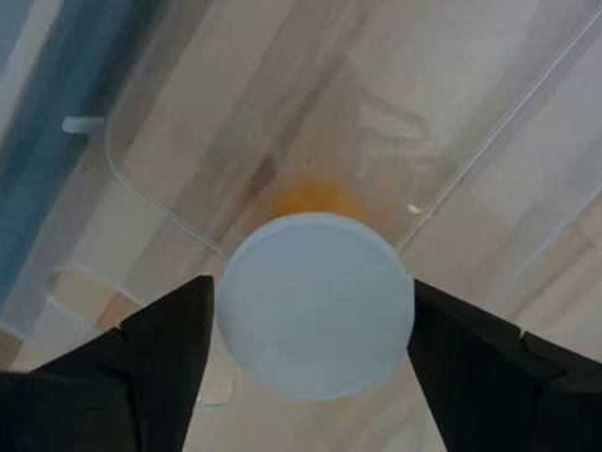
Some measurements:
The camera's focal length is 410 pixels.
From where this photo was taken, how far away is the spot at pixel column 600, row 352? Use centimetres.
16.0

how far is the spot at pixel column 276, row 80 from the spot at pixel column 458, row 131 in real life
Use centimetres.
6.5

For the spot at pixel column 458, row 378 and the spot at pixel column 276, row 80, which is farther from the camera?
spot at pixel column 276, row 80

